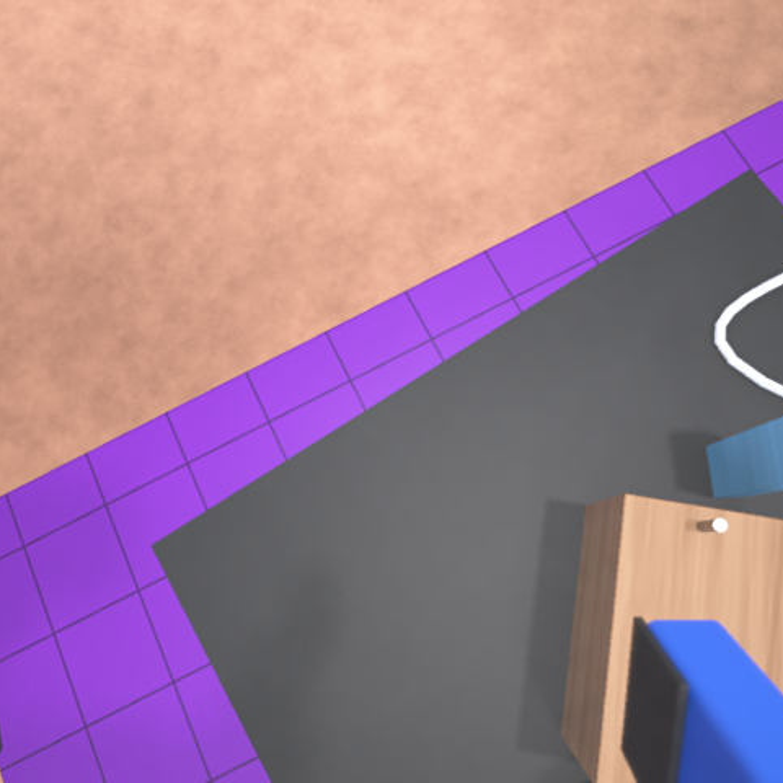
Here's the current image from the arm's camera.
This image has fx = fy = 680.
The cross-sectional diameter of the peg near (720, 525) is 0.004 metres.
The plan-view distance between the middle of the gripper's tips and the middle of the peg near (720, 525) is 0.125 metres.
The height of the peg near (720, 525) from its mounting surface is 0.018 metres.
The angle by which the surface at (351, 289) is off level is 0°.
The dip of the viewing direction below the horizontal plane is 76°.
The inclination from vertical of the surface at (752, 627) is 90°.
